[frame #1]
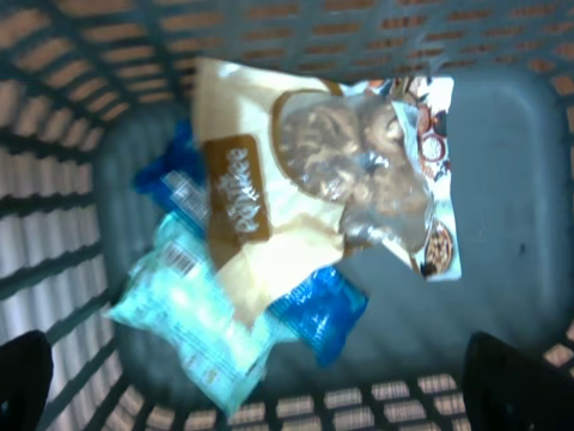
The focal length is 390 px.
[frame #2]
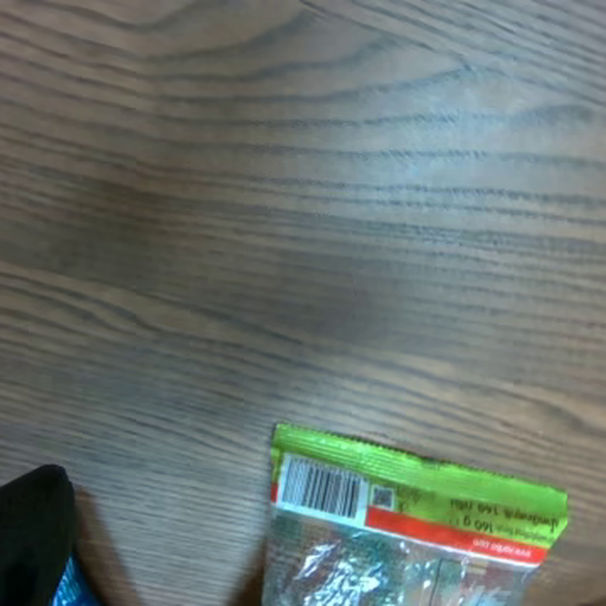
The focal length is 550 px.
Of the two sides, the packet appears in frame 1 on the left.
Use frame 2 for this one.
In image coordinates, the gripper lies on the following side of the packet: left.
